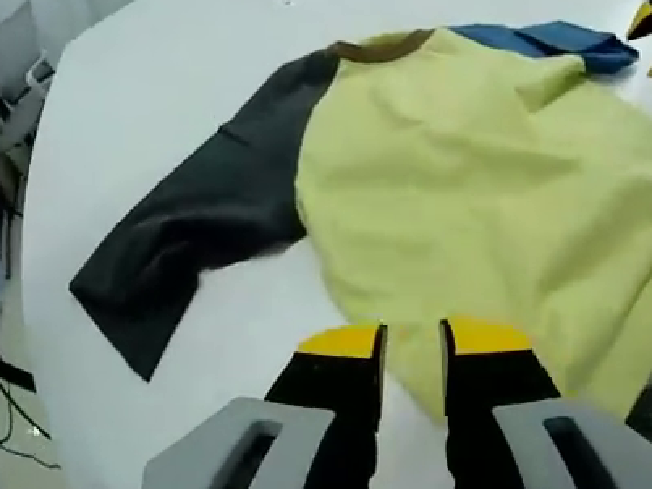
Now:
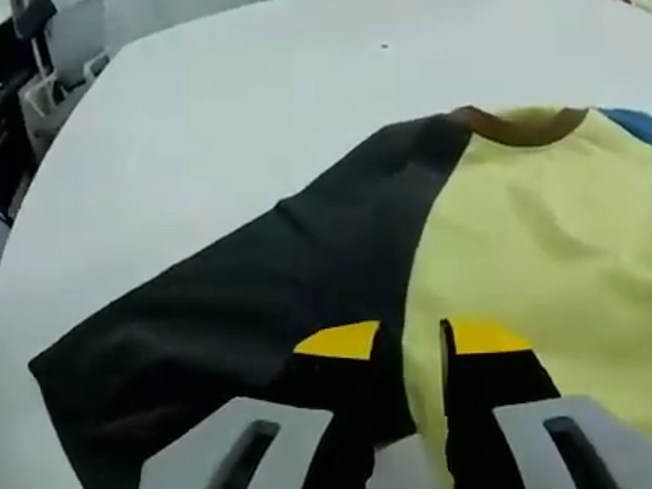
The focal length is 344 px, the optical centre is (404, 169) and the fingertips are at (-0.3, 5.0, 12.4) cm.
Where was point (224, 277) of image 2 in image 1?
[191, 179]
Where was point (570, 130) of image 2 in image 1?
[417, 46]
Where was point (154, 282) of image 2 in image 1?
[145, 199]
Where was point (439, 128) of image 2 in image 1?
[318, 59]
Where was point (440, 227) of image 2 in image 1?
[320, 120]
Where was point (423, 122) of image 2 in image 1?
[307, 57]
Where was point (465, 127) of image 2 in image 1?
[335, 55]
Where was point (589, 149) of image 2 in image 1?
[435, 58]
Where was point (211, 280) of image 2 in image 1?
[183, 184]
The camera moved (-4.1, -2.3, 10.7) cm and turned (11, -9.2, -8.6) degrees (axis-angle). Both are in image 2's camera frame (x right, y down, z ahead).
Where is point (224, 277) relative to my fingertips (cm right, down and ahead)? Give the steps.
In image 1: (191, 179)
Lens distortion: too large to triangulate
Depth by eye ≈ 15.4 cm
Right of the camera ≈ -9.3 cm
Down from the camera ≈ 5.6 cm
Offset = (right, down, depth) − fingertips = (-9.3, 5.6, 15.4) − (-0.3, 5.0, 12.4) = (-9.0, 0.6, 3.0) cm
Between the fingers? no
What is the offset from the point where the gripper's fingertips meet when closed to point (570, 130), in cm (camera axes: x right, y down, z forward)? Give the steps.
In image 1: (417, 46)
Lens distortion: too large to triangulate
Depth by eye ≈ 24.0 cm
Right of the camera ≈ 12.7 cm
Down from the camera ≈ -3.0 cm
Offset = (right, down, depth) − fingertips = (12.7, -3.0, 24.0) − (-0.3, 5.0, 12.4) = (13.0, -8.0, 11.6) cm
Between the fingers? no
